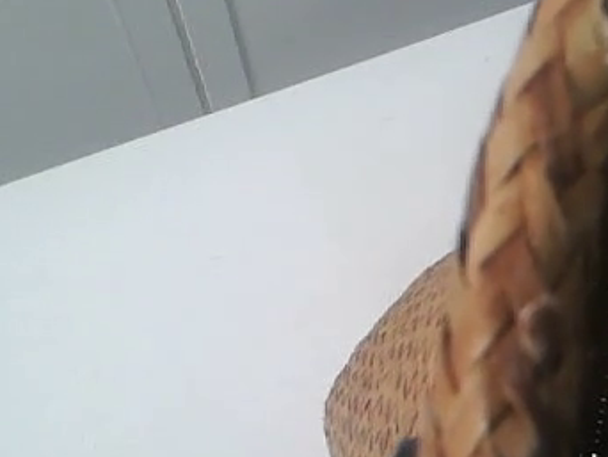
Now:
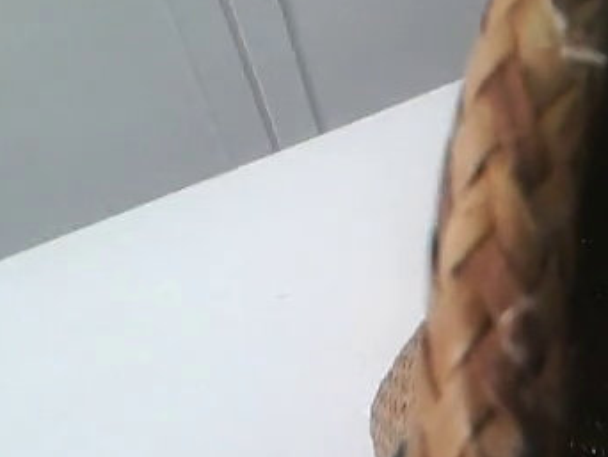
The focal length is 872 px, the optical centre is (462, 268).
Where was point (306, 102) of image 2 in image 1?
[240, 63]
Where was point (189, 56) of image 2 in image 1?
[118, 12]
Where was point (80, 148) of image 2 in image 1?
[2, 103]
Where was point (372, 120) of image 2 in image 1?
[307, 86]
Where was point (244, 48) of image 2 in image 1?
[176, 7]
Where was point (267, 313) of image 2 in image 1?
[198, 277]
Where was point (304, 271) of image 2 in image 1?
[237, 236]
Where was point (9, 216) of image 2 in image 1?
out of view
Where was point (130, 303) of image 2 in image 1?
[54, 264]
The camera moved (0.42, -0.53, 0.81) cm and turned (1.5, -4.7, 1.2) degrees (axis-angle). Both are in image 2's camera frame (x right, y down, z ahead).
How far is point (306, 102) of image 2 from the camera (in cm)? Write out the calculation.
Match in image 1: (240, 63)
Lens distortion: small
With the camera's turn undone = (240, 63) rotated by (-1.5, 4.7, -1.2) degrees = (312, 94)
Shift in y = 94 - 102 = -8 px, too small to triangulate
Depth ≈ 71.4 cm
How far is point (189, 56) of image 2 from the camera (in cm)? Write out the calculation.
Match in image 1: (118, 12)
Lens distortion: small
With the camera's turn undone = (118, 12) rotated by (-1.5, 4.7, -1.2) degrees = (196, 50)
Shift in x = 196 - 189 = 7 px, too small to triangulate
Depth ≈ 64.6 cm
